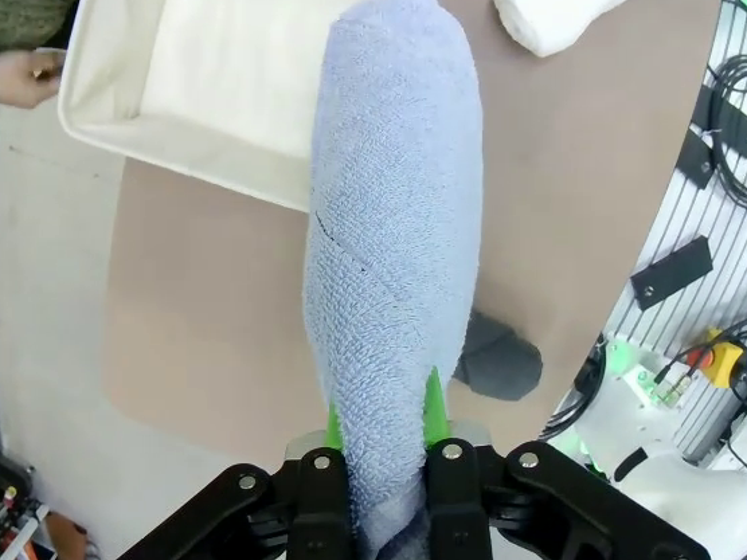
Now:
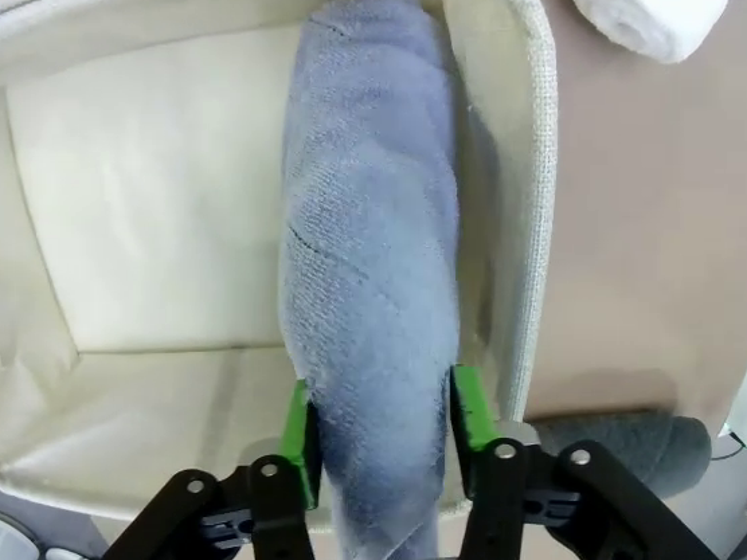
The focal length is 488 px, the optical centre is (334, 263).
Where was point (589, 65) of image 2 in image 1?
[503, 57]
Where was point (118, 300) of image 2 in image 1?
[184, 89]
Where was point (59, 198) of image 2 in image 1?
[183, 17]
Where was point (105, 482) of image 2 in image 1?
[141, 147]
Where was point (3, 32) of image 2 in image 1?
out of view
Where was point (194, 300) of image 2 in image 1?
[229, 105]
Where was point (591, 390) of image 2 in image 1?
hidden
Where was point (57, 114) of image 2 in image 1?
out of view
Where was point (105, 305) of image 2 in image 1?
[173, 90]
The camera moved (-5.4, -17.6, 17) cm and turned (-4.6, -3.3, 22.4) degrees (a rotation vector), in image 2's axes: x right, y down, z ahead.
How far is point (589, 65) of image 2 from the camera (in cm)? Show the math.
In image 1: (503, 57)
Lens distortion: too large to triangulate
Depth ≈ 24.0 cm
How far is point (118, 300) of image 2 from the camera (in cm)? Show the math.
In image 1: (184, 89)
Lens distortion: too large to triangulate
Depth ≈ 30.5 cm
